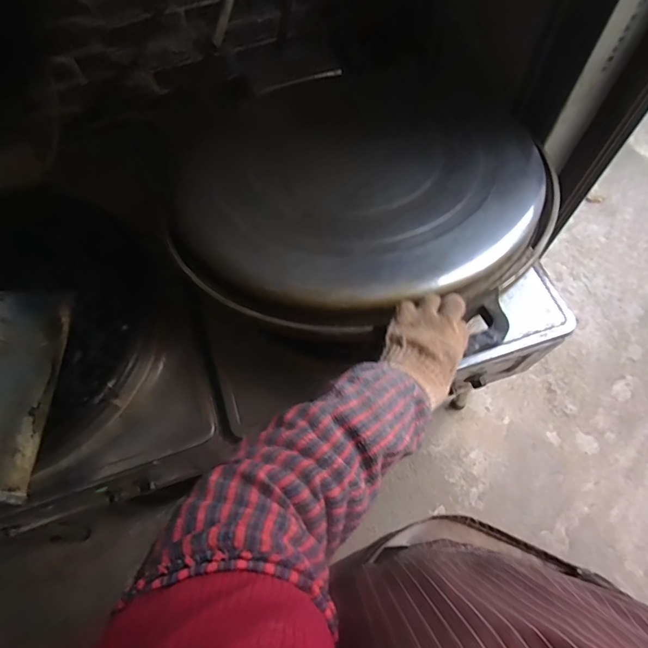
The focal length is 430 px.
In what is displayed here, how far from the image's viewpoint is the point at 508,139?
65.5cm

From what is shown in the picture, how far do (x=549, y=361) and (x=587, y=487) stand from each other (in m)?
0.395

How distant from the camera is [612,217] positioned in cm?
167.8

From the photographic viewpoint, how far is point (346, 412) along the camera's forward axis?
35.8 centimetres

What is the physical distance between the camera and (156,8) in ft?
2.794

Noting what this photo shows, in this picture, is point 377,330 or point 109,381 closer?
point 377,330

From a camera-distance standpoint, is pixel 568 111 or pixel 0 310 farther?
pixel 568 111

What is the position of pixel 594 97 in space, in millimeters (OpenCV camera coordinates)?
(410, -343, 643)

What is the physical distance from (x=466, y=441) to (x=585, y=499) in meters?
0.370

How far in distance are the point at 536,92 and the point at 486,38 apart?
148 mm

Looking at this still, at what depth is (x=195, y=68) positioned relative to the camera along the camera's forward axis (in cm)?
101.1

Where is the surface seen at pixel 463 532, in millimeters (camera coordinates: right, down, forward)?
(141, 210, 429)

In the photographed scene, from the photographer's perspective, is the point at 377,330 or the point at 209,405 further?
the point at 209,405

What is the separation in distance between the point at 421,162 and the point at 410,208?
4.12 inches

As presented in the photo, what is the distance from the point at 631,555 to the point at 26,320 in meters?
1.575

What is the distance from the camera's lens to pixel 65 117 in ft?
2.970

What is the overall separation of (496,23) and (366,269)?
524mm

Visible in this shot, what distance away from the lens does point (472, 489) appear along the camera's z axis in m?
1.266

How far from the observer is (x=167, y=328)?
749 mm

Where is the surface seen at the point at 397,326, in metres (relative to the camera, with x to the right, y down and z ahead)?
(0.082, 0.003, 0.474)

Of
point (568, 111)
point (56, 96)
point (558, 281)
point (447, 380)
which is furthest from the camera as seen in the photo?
point (558, 281)

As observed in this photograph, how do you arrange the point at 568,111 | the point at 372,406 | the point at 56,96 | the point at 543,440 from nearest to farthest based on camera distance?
the point at 372,406 < the point at 568,111 < the point at 56,96 < the point at 543,440

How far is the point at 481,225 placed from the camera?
0.577 m
